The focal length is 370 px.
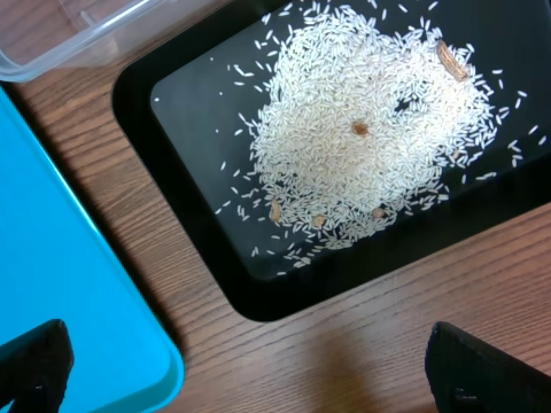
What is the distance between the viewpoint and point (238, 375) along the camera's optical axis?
32.3 centimetres

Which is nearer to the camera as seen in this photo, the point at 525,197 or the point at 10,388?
the point at 10,388

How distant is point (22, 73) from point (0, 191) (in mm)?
156

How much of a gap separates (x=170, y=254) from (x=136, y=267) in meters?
0.031

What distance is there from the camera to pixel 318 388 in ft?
1.078

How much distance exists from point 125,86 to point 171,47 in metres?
0.040

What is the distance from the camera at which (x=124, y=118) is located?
0.795 ft

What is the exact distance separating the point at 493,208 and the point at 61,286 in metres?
0.330

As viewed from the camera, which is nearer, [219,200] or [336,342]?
[219,200]

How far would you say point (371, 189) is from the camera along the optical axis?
0.273m

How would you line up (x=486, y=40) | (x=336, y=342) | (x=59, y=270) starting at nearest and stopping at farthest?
(x=486, y=40)
(x=59, y=270)
(x=336, y=342)

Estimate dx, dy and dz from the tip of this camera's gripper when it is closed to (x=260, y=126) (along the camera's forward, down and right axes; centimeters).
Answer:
(16.2, -8.9, -0.3)

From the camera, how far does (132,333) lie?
30.4 cm

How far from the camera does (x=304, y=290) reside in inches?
11.04

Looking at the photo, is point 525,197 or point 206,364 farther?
point 206,364

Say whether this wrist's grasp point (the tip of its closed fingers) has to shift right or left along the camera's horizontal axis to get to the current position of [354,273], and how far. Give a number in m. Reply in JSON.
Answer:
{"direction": "right", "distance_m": 0.064}

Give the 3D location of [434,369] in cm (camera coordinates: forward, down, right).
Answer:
(9.5, 4.1, 3.9)

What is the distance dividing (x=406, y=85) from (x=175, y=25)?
0.514ft

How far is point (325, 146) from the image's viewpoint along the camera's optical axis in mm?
262

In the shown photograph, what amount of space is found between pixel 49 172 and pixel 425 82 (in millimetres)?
270

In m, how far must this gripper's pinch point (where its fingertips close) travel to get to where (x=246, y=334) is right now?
0.228

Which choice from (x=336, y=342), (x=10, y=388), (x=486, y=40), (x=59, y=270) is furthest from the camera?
(x=336, y=342)

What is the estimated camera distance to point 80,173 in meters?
0.264

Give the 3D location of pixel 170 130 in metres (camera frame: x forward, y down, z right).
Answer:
(0.256, -0.053, -0.074)

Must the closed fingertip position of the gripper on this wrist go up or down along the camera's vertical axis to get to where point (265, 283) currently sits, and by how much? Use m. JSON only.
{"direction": "down", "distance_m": 0.026}

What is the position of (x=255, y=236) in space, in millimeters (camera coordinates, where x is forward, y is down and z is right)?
(281, 23, -16)

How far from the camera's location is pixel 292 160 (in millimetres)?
264
